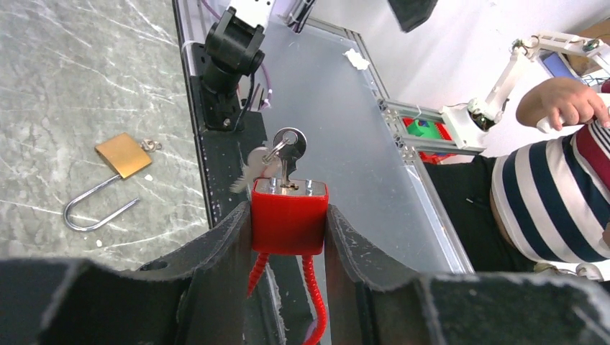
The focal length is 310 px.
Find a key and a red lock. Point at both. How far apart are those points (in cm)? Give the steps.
Key: at (295, 147), depth ~ 13.5 cm
Red lock: at (288, 208), depth ~ 13.0 cm
Gap across the image ~ 2.6 cm
Depth gap = 13.5 - 13.0 = 0.5 cm
Straight-line distance = sqrt(gap across the image**2 + depth gap**2) = sqrt(2.6**2 + 0.5**2) = 2.6 cm
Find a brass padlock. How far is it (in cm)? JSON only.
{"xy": [121, 152], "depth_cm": 41.8}
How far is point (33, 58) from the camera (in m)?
0.432
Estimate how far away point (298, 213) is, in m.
0.131
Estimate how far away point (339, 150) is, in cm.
67.4
